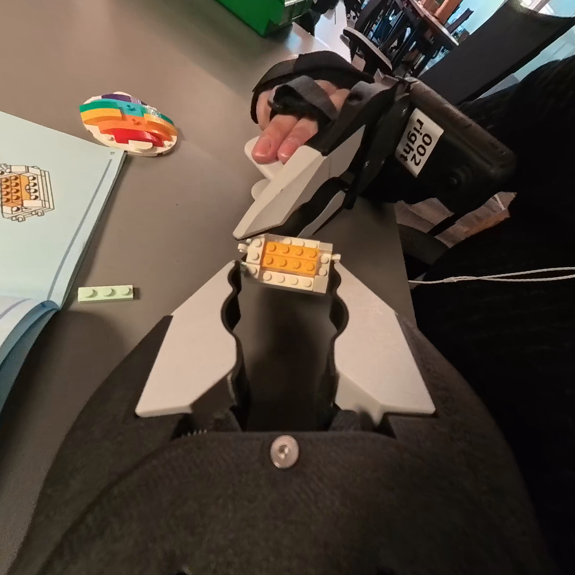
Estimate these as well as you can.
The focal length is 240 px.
Which is the closer of the two, the spot at [53, 203] or the spot at [545, 33]?
1: the spot at [545, 33]
2: the spot at [53, 203]
2
Which is the closer of the two, the spot at [353, 145] or the spot at [169, 139]?
1: the spot at [169, 139]
2: the spot at [353, 145]
2
Which is the closer of the two, the spot at [9, 384] or the spot at [128, 138]?
1: the spot at [9, 384]
2: the spot at [128, 138]
1
How far away from the viewer does the spot at [62, 300] sit?
1: 0.058m
2: 0.123m
3: 0.257m
2
how far away is the spot at [353, 145] from the spot at [53, 203]
1: 0.346m
2: 0.184m
2
